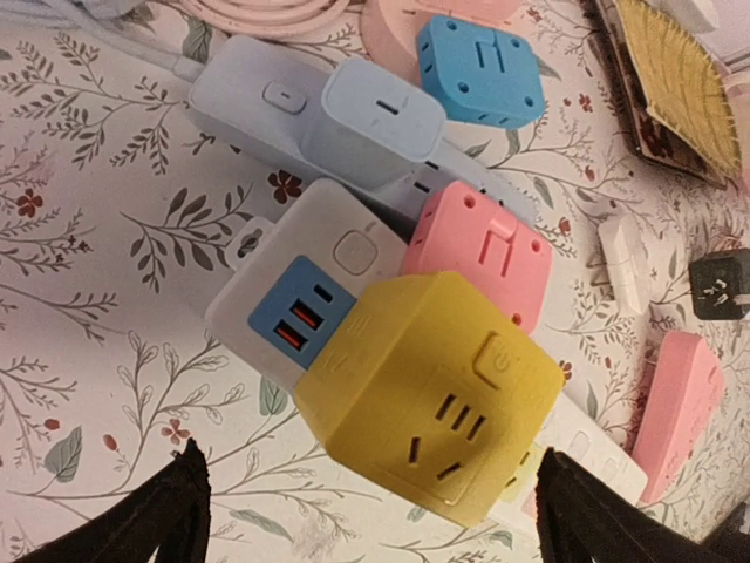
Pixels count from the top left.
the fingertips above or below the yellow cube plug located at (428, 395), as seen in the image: Below
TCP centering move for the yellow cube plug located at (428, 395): Right: 1.4 centimetres, up: 1.7 centimetres
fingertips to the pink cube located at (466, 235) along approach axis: 8.6 centimetres
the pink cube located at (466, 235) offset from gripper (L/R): Right: 3.7 centimetres
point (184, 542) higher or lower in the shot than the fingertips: Lower
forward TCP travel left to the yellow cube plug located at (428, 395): 1.4 centimetres
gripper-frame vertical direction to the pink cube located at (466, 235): Up
